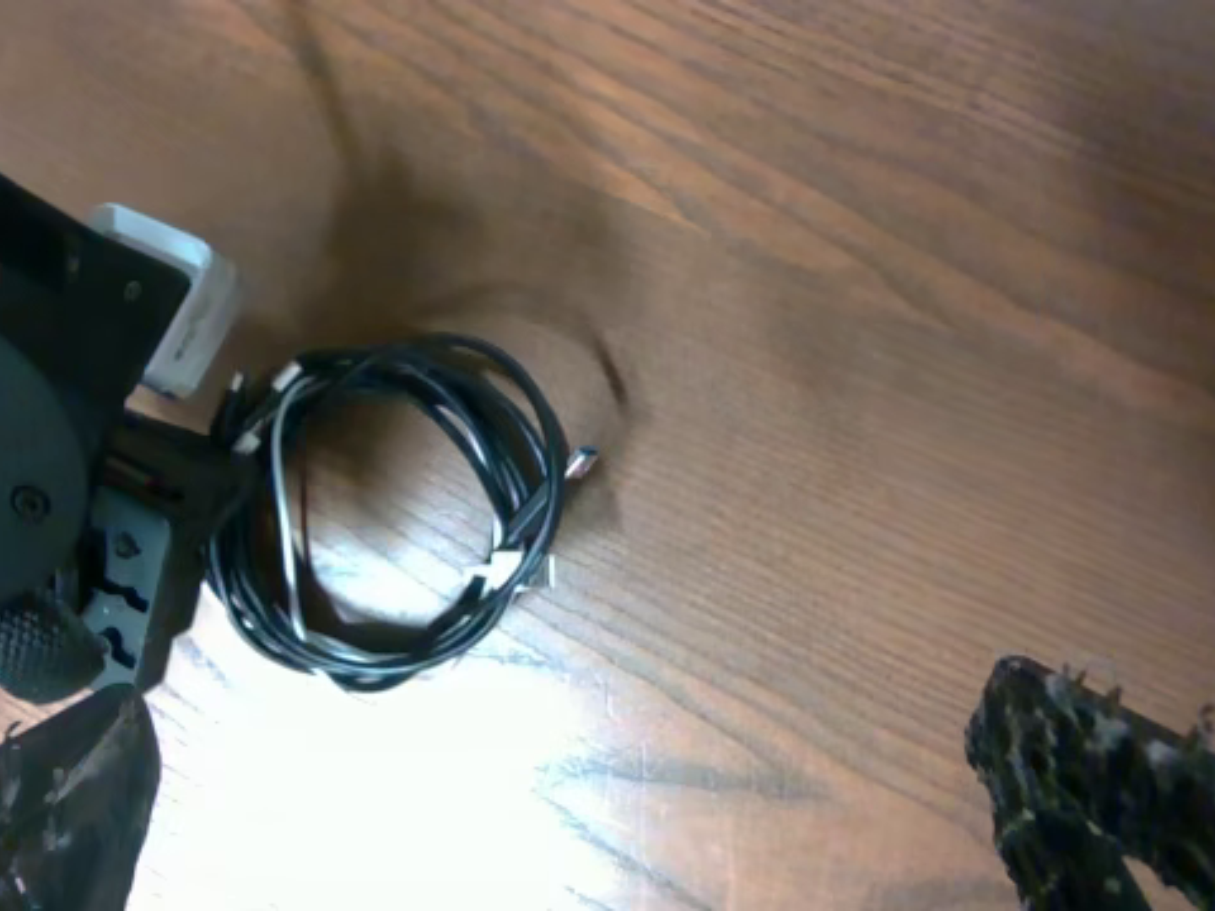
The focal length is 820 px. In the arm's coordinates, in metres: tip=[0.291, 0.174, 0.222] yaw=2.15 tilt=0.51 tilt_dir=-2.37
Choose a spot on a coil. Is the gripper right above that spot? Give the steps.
Coil: pixel (348, 664)
Where the gripper would land: (607, 583)
Error right in the image: about -0.101 m
Error up in the image: about -0.032 m
Image right, in the arm's axes = (cos(yaw), sin(yaw)) = (cos(2.15), sin(2.15)) = (-0.547, 0.837)
Image up, in the arm's axes = (-sin(yaw), cos(yaw)) = (-0.837, -0.547)
Move = error right * image right + error up * image up = -0.101 * (-0.547, 0.837) + (-0.032) * (-0.837, -0.547) = (0.082, -0.067) m
Target = tip + move = (0.291, 0.174) + (0.082, -0.067) = (0.373, 0.107) m
Length of the move = sqrt(0.082^2 + (-0.067)^2) = 0.106 m
Lined up (within 0.02 m)? 0.106 >= 0.02, so no
